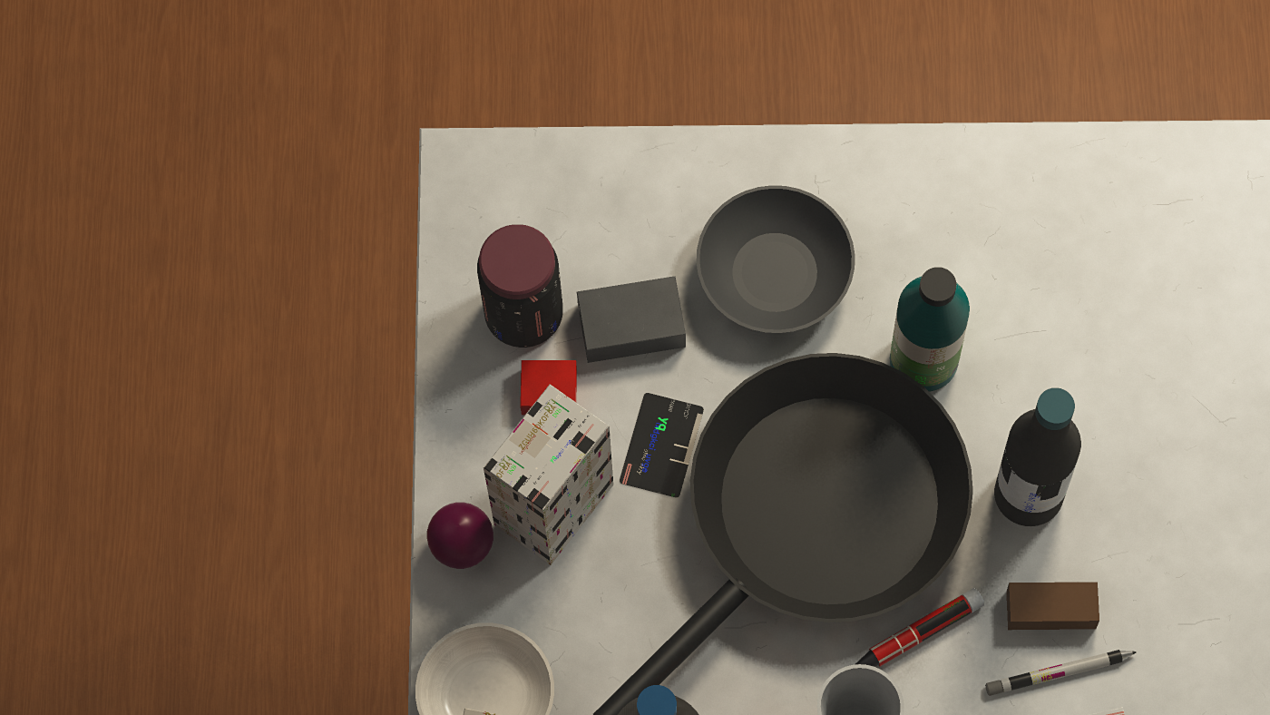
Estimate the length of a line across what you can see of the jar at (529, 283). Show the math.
Real span ≈ 6.8 cm
Opposite edges: (481, 292), (560, 279)
Span in pixels = √((560 − 481)² + (292 − 279)²) = 80 px
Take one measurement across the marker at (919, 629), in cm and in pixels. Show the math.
Real span ≈ 11.5 cm
Opposite edges: (863, 663), (980, 595)
Span in pixels = √((980 − 863)² + (663 − 595)²) = 135 px
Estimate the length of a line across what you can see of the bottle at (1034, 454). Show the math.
Real span ≈ 5.8 cm
Opposite edges: (1006, 446), (1074, 467)
Span in pixels = √((1074 − 1006)² + (467 − 446)²) = 71 px
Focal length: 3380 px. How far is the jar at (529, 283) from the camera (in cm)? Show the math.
Distance from the camera = focal length × real span / span in pixels = 3380 × 6.8 / 80 = 287.3 cm
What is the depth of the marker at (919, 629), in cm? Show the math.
Distance from the camera = focal length × real span / span in pixels = 3380 × 11.5 / 135 = 287.9 cm
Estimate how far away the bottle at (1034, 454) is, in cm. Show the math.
Distance from the camera = focal length × real span / span in pixels = 3380 × 5.8 / 71 = 276.1 cm
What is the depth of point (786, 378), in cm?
291.4
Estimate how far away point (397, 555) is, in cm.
381.2
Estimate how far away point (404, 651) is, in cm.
377.4
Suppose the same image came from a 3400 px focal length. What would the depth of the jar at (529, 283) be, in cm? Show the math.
Distance from the camera = focal length × real span / span in pixels = 3400 × 6.8 / 80 = 289.0 cm
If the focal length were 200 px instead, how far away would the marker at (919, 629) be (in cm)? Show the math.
Distance from the camera = focal length × real span / span in pixels = 200 × 11.5 / 135 = 17.0 cm
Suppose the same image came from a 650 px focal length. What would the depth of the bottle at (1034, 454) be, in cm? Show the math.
Distance from the camera = focal length × real span / span in pixels = 650 × 5.8 / 71 = 53.1 cm
